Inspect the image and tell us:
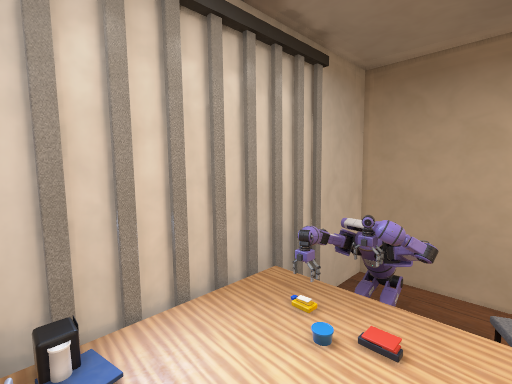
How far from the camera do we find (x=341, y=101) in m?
3.233

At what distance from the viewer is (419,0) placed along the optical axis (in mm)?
2082

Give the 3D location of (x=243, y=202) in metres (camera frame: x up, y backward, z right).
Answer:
(-0.087, -2.207, -0.104)

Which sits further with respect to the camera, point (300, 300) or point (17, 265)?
point (300, 300)

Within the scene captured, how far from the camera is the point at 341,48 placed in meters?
2.928

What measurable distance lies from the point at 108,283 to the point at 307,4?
8.048 feet

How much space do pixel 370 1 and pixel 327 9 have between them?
1.074ft

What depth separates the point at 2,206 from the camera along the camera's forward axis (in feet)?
3.895

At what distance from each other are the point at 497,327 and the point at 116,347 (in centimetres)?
233.6

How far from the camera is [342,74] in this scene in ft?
10.528

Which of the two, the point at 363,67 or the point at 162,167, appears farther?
the point at 363,67

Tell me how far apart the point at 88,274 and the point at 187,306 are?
1.880 feet

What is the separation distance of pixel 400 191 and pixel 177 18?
3149 mm

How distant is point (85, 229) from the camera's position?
141.9cm

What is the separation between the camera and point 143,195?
5.326 ft

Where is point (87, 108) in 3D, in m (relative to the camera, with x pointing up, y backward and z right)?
(0.438, -1.391, -0.884)

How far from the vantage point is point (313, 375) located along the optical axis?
105.7cm

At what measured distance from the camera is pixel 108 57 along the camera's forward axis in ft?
4.515

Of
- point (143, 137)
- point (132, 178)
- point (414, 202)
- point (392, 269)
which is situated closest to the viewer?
point (132, 178)

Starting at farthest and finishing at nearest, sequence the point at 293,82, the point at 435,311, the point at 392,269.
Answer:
the point at 435,311, the point at 293,82, the point at 392,269

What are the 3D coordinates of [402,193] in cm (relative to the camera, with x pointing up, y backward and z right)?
(-1.9, -341.7, 188.8)

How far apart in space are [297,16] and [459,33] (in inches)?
66.44

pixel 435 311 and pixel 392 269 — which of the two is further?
pixel 435 311
